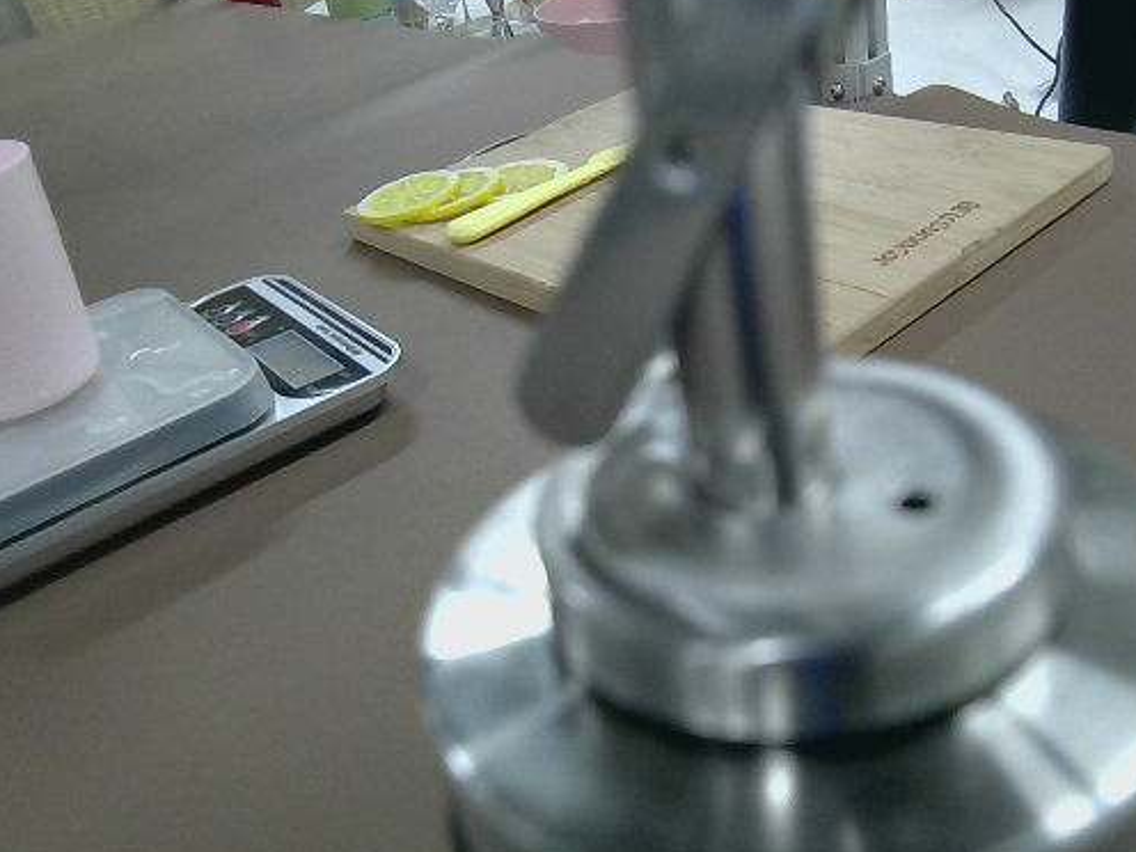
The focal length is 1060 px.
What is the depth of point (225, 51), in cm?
108.2
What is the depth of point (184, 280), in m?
0.58
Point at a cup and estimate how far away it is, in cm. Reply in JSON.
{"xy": [26, 335], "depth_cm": 36.8}
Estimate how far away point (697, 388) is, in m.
0.17
